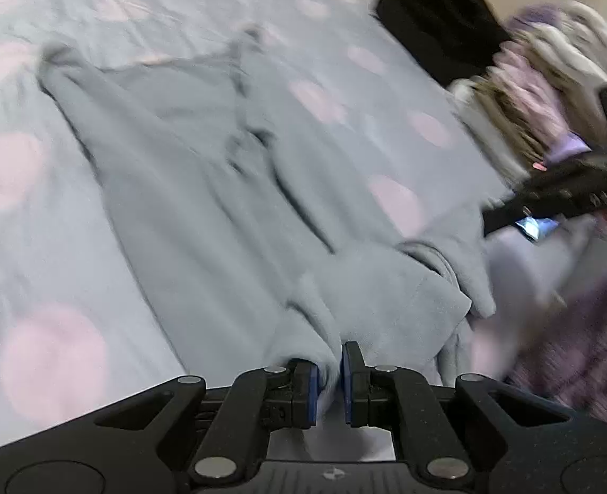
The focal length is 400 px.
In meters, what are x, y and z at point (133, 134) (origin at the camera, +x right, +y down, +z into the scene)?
(-0.143, -0.094, 0.300)

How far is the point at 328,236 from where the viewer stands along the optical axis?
0.318 m

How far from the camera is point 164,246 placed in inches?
10.35

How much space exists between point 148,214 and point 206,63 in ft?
0.700

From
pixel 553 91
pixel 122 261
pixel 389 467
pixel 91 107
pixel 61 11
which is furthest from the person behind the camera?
pixel 553 91

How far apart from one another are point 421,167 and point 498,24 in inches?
15.12

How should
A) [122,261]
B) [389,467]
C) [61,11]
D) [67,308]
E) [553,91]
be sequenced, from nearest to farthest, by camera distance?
1. [389,467]
2. [67,308]
3. [122,261]
4. [61,11]
5. [553,91]

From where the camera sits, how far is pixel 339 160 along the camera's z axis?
0.372m

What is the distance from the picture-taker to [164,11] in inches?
16.66

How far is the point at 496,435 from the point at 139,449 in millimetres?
68

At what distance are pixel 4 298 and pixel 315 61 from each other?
0.453 metres

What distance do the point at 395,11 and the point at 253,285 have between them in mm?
638

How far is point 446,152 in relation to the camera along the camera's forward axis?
504mm

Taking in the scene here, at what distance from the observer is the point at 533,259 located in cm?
47.3

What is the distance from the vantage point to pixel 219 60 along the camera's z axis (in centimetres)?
40.3

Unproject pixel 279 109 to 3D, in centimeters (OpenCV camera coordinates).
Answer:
(-2.5, -13.8, 38.2)

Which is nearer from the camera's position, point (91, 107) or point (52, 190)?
point (52, 190)

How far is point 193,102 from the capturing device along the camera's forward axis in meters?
0.350

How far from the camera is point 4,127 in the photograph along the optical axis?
0.248 m

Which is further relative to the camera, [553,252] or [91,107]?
[553,252]

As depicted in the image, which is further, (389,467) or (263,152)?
(263,152)

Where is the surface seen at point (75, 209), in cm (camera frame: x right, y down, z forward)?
(-16.3, -2.7, 24.7)

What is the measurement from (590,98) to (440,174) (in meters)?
0.248
